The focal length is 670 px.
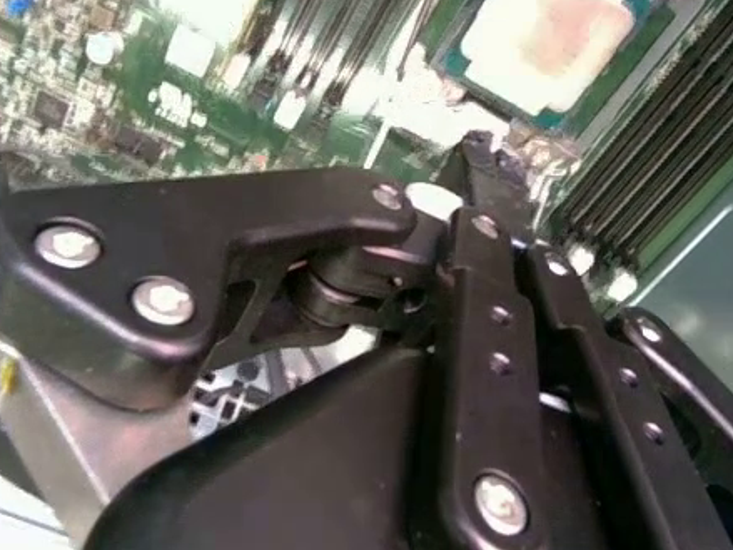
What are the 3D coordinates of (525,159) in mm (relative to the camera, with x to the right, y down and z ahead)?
(55, -40, 224)

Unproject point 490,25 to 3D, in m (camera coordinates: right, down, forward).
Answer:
(0.038, -0.076, 0.197)

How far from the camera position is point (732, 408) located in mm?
103

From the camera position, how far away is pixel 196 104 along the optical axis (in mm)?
232

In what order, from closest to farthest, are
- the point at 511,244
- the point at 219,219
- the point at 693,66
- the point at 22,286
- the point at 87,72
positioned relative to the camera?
the point at 22,286
the point at 219,219
the point at 511,244
the point at 693,66
the point at 87,72

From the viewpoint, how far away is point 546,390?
10.2 cm

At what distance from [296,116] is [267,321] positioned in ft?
0.393

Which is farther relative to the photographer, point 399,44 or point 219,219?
point 399,44

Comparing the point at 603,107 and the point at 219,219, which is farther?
the point at 603,107

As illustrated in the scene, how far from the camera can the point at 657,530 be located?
0.226 ft

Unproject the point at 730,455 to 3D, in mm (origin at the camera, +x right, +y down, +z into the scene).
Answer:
(56, 28, 99)

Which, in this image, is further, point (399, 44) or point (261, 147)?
point (261, 147)

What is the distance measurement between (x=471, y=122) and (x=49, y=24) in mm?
143

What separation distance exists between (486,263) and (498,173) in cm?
5.0

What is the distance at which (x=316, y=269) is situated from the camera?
110mm

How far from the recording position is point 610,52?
0.650 feet

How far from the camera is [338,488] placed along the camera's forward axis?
0.066 meters

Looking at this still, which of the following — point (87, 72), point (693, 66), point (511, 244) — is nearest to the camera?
point (511, 244)

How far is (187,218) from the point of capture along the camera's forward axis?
8.6 cm

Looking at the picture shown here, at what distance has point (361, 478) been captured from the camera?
0.068 meters

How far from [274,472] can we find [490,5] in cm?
16.9

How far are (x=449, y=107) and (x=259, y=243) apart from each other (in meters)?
0.142
